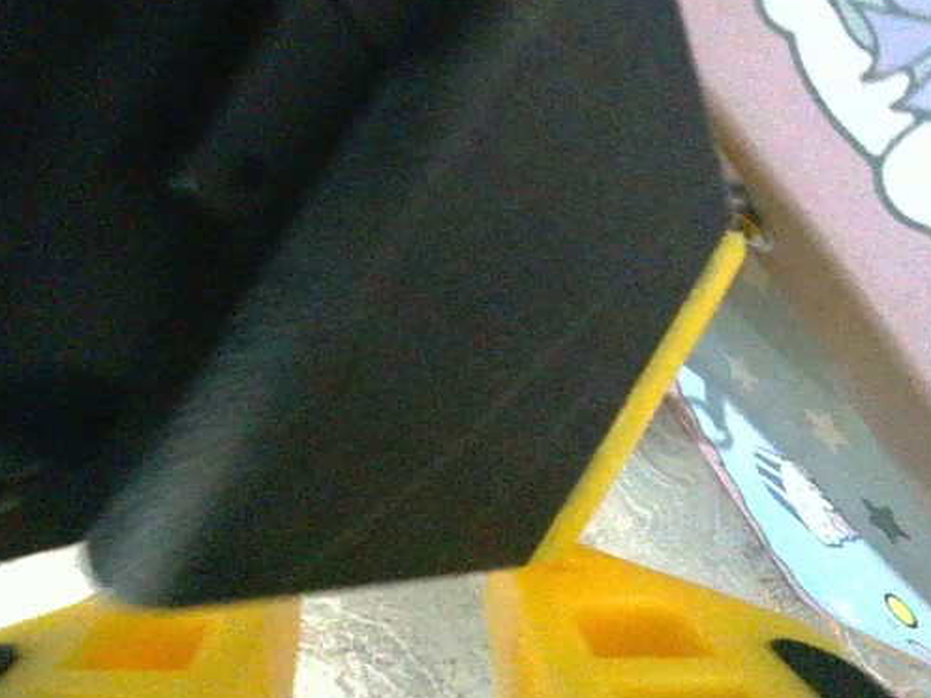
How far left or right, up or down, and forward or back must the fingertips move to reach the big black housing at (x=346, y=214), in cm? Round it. left 0, then up 6, then back 3
